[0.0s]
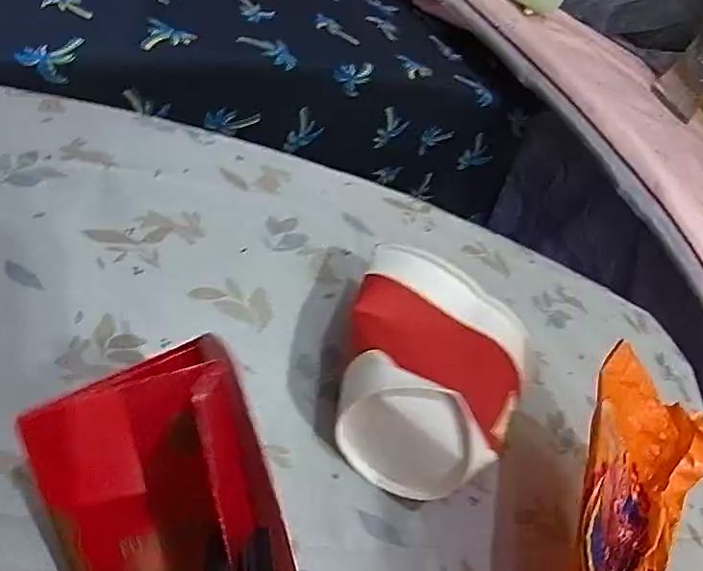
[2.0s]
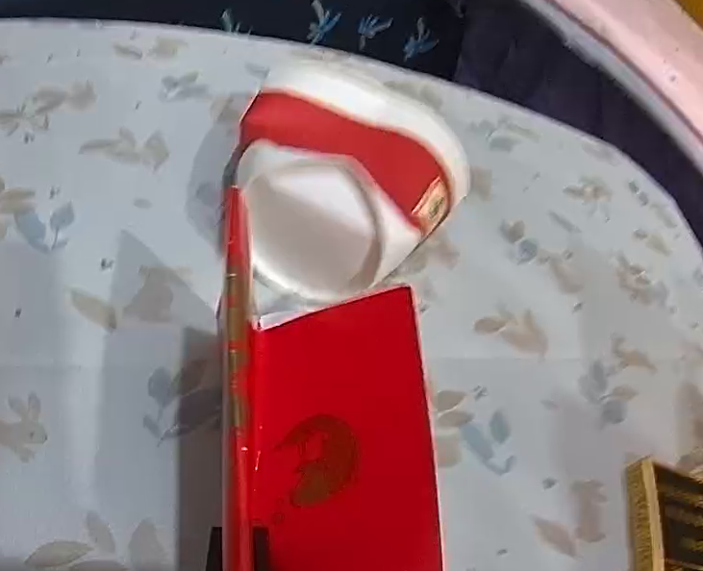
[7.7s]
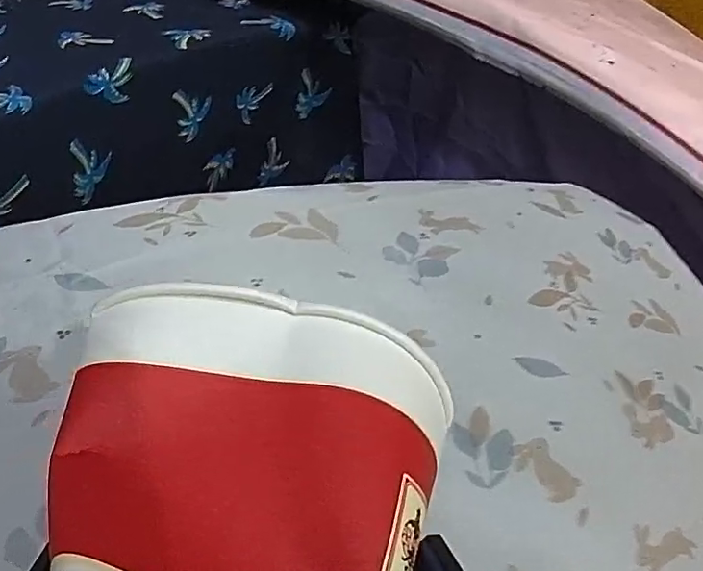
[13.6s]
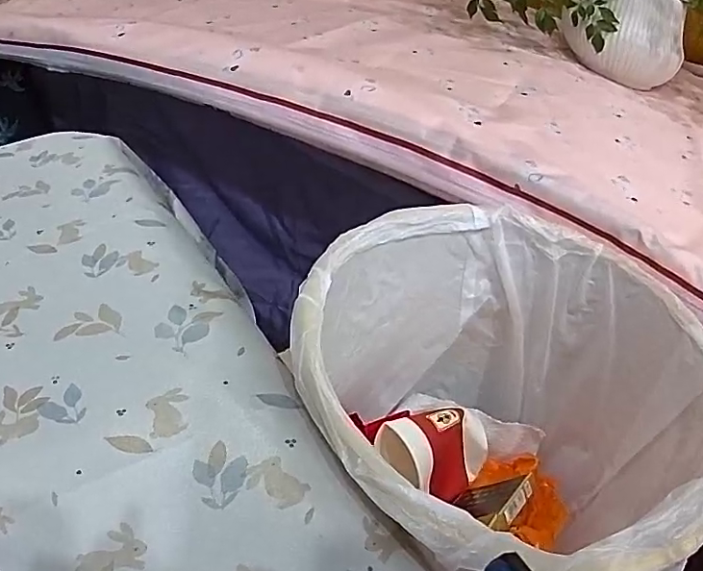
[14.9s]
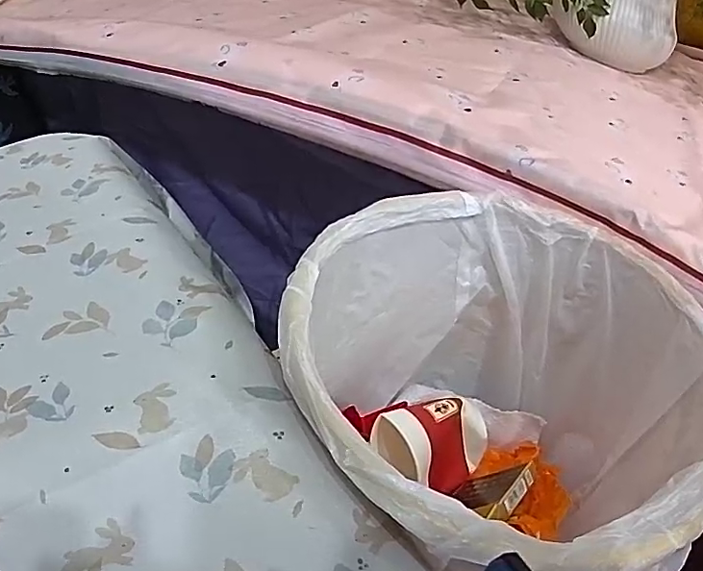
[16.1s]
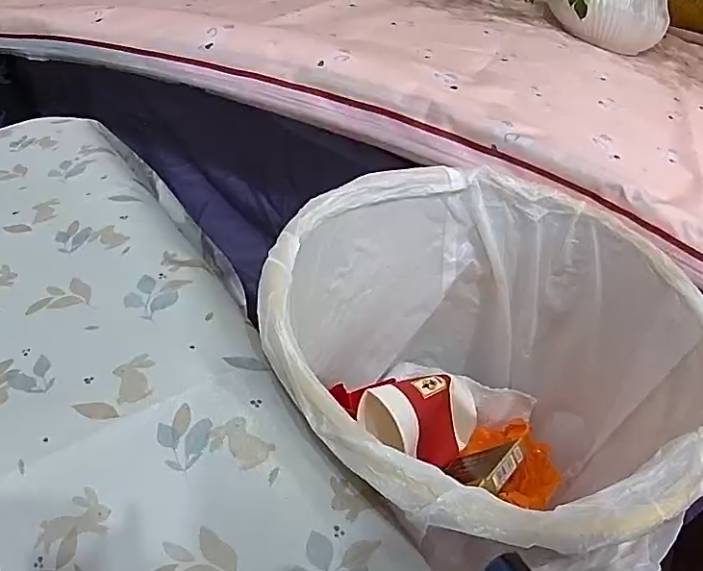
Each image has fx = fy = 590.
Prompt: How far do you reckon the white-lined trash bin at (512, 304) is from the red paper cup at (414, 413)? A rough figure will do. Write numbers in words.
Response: eleven centimetres

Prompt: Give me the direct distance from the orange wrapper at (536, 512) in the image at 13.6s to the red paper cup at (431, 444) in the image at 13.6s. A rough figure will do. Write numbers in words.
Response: nine centimetres

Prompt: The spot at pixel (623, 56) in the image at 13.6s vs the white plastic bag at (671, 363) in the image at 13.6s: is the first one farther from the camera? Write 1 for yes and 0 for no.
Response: 1

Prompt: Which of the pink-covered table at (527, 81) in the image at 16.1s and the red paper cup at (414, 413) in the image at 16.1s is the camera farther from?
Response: the pink-covered table

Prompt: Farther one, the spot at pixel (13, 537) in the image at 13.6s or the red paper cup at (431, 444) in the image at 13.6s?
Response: the red paper cup at (431, 444) in the image at 13.6s

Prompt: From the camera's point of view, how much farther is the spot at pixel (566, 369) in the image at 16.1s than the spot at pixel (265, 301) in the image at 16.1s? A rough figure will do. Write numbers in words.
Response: fifteen centimetres

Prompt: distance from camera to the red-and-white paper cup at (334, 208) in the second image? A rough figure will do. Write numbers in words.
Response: seventeen centimetres

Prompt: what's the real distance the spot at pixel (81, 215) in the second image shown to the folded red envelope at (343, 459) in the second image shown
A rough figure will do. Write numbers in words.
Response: thirteen centimetres

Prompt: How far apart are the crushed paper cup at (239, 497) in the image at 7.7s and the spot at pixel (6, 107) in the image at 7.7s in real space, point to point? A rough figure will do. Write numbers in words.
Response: thirty-five centimetres

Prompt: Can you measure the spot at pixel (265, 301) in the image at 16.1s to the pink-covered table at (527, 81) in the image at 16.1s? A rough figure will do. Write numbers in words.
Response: thirty-four centimetres

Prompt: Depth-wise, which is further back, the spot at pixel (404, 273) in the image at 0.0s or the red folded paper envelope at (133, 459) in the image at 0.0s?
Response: the spot at pixel (404, 273) in the image at 0.0s

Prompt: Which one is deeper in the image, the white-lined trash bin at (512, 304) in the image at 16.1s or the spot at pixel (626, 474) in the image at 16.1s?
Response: the white-lined trash bin at (512, 304) in the image at 16.1s

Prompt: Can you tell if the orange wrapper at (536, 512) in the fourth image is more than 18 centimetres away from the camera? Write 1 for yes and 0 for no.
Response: 1

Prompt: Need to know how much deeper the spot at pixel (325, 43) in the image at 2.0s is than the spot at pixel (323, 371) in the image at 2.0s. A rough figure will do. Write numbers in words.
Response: forty-five centimetres

